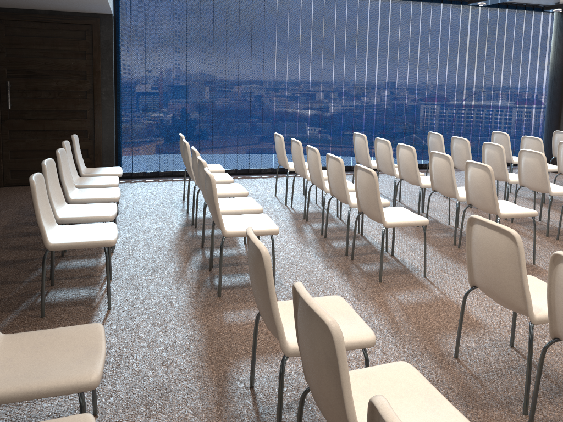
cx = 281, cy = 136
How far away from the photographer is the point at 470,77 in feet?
29.5

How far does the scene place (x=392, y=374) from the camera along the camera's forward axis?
72.5 inches

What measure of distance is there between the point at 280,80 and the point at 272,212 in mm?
2832

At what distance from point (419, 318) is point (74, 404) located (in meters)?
2.15

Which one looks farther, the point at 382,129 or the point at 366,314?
the point at 382,129

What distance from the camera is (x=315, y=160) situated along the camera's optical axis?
16.4 ft

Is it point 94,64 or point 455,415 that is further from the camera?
point 94,64

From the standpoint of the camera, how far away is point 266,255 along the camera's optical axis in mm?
1975

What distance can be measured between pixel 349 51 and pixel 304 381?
6392 millimetres

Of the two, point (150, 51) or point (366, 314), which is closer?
point (366, 314)

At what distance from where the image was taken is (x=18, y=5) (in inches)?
247

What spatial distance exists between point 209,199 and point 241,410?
1558mm

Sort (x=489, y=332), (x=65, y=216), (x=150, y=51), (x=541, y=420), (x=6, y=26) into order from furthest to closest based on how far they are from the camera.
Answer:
(x=150, y=51), (x=6, y=26), (x=65, y=216), (x=489, y=332), (x=541, y=420)

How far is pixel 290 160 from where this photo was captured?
26.7ft

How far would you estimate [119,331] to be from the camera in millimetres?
2994

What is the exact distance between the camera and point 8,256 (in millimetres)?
4186

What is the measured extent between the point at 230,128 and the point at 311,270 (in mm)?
4091

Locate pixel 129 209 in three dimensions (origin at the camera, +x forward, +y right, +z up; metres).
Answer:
(5.76, -1.82, -0.87)

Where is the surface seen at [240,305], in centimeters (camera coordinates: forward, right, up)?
(338, -29, -119)

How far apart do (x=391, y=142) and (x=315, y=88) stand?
5.78 ft

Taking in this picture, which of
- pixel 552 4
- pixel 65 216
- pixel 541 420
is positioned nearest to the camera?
pixel 541 420

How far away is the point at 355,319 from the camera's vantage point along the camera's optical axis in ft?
7.48

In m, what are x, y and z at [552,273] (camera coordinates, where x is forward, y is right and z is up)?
(2.10, 1.18, -0.60)
